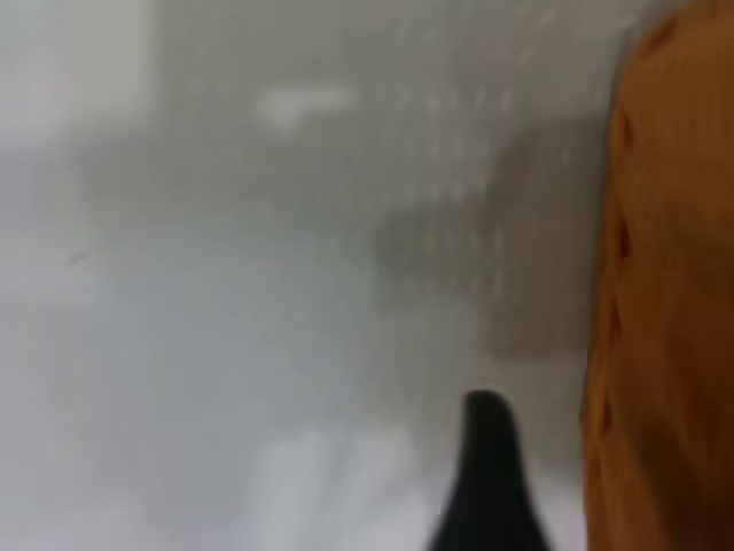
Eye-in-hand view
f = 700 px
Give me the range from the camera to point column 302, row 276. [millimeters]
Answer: 157 millimeters
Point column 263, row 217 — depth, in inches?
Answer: 5.9 inches
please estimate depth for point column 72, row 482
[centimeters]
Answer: 16.3 centimeters
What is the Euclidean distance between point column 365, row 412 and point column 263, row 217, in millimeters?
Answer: 58 millimeters
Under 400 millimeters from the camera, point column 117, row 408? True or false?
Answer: true
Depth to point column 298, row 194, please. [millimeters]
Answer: 149 millimeters
